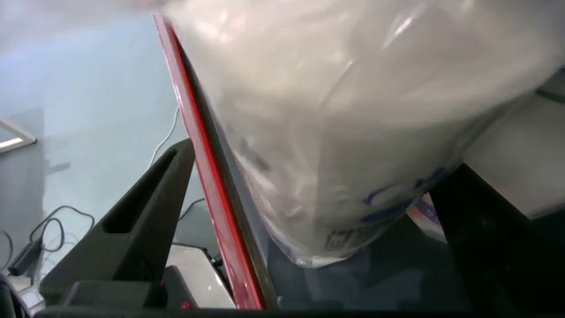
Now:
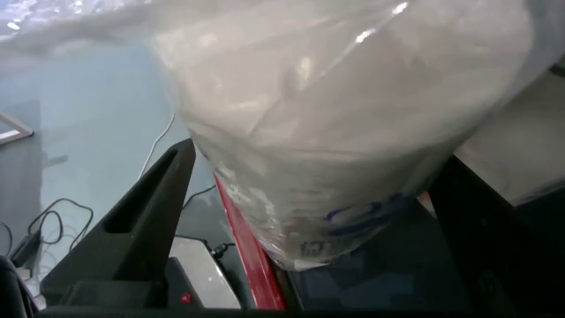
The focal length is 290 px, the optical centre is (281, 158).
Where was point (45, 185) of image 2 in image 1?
[47, 193]
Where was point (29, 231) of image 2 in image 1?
[31, 239]
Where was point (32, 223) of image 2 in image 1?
[33, 231]
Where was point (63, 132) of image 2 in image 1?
[65, 140]
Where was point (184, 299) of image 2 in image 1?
[183, 307]
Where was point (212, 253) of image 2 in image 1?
[212, 261]
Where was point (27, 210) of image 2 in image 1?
[29, 218]
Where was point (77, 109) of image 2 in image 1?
[79, 117]
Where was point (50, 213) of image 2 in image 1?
[52, 220]
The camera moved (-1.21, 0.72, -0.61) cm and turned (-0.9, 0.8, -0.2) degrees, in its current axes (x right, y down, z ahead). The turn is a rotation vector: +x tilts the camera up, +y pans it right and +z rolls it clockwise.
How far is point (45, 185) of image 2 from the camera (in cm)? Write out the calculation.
Same point in image 1: (47, 193)
Lens distortion: small
With the camera's turn undone = (47, 193) rotated by (0.9, -0.8, 0.2) degrees = (41, 188)
Shift in x = 41 - 45 = -4 px, too small to triangulate
Estimated depth: about 121.4 cm
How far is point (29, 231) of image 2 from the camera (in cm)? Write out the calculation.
Same point in image 1: (31, 239)
Lens distortion: small
With the camera's turn undone = (31, 239) rotated by (0.9, -0.8, 0.2) degrees = (25, 234)
Shift in x = 25 - 29 = -4 px, too small to triangulate
Estimated depth: about 114.8 cm
